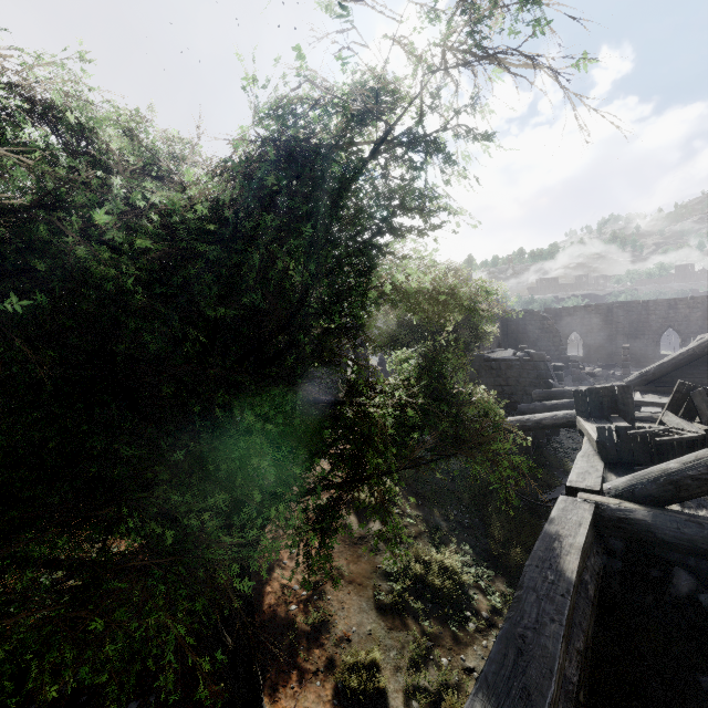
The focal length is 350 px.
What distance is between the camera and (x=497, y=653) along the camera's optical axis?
2410mm

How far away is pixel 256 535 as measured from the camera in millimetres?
2035

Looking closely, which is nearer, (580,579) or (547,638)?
(547,638)

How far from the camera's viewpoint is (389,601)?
21.0 ft

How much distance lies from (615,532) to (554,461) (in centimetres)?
977

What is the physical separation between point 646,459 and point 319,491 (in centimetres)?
523

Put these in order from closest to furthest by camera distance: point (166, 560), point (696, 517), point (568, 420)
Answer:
point (166, 560)
point (696, 517)
point (568, 420)

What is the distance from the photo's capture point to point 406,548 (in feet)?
24.9

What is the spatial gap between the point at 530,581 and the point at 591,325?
1760 inches

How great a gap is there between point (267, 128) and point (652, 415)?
376 inches

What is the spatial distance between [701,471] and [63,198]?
6.17 metres

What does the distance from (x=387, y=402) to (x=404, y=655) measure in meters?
4.29

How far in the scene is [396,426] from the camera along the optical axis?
387cm

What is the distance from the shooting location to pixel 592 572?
382 centimetres

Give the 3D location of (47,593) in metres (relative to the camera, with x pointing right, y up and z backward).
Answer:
(-1.49, -1.17, -1.72)

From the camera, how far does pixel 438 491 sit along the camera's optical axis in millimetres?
9555

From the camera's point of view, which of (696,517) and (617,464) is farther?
(617,464)

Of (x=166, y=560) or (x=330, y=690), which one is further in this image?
(x=330, y=690)

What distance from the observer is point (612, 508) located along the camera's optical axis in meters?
4.22

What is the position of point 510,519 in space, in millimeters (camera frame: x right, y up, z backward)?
(3938, -4161, -8906)

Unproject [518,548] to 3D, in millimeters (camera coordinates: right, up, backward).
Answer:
(3629, -4289, -7820)

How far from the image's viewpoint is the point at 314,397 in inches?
154

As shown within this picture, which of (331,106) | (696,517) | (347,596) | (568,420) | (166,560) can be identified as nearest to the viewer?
(331,106)
